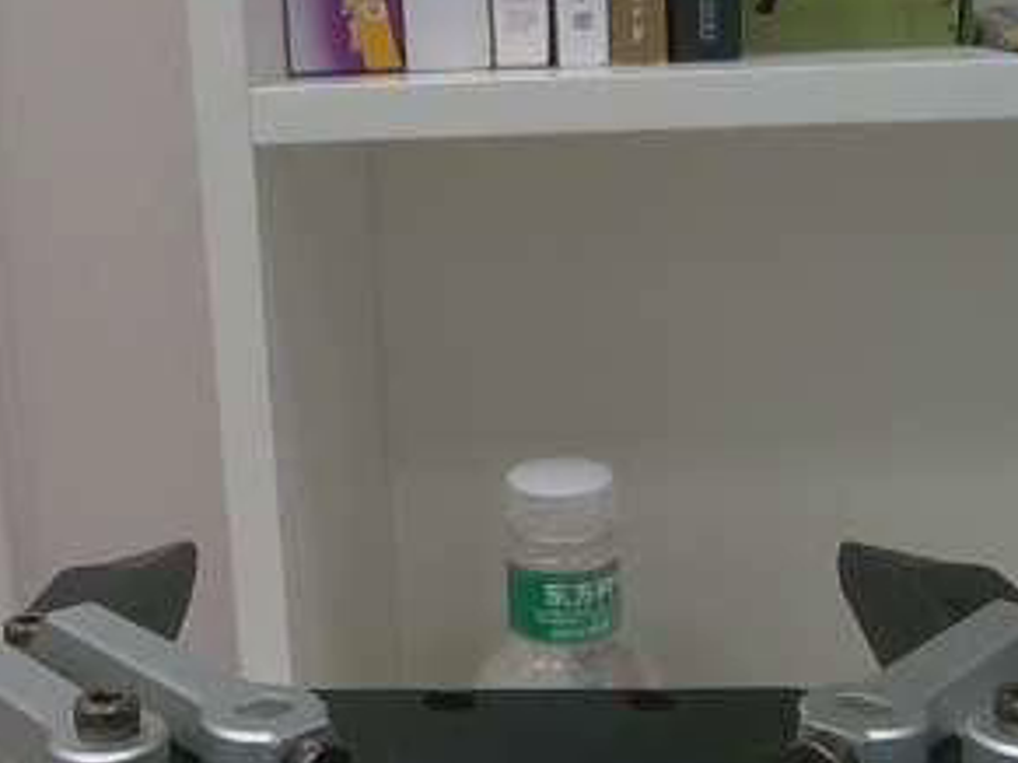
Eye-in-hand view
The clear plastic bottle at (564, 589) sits 481mm from the camera.
